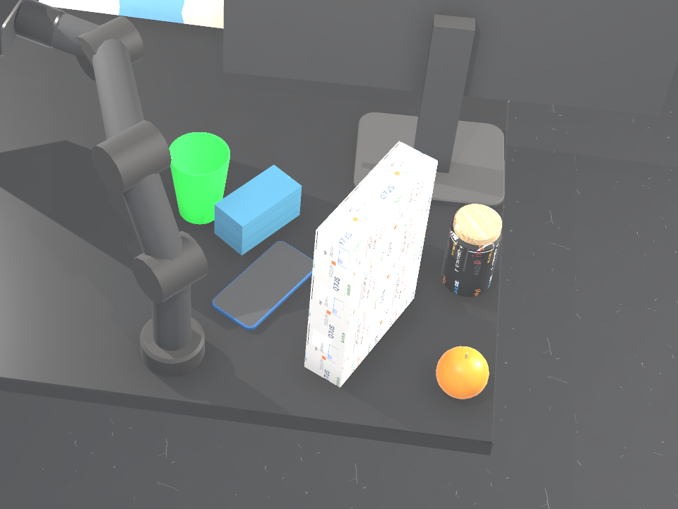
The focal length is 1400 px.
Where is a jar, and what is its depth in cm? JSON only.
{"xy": [472, 250], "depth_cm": 183.2}
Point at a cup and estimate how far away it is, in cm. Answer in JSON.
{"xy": [199, 188], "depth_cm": 189.4}
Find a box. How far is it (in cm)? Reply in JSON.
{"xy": [368, 262], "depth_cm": 165.2}
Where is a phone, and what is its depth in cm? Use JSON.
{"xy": [263, 285], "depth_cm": 188.8}
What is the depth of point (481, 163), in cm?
206.6
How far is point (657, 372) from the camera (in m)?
2.68
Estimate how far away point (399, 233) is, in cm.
170.4
